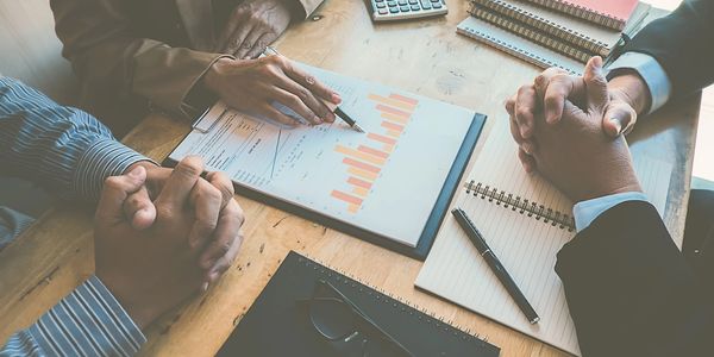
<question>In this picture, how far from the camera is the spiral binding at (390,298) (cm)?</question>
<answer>The depth is 63.3 centimeters.</answer>
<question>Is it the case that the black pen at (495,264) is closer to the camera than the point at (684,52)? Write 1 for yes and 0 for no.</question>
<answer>1</answer>
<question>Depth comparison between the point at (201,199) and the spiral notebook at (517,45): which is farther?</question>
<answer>That's the spiral notebook at (517,45).</answer>
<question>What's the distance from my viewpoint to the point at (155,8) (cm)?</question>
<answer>89.1 centimeters.</answer>
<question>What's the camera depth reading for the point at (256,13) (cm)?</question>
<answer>Approximately 89.9 centimeters.</answer>
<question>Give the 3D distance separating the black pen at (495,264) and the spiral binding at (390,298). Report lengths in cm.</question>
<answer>About 9.7 centimeters apart.</answer>
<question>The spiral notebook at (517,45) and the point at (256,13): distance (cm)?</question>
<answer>Around 31.9 centimeters.</answer>
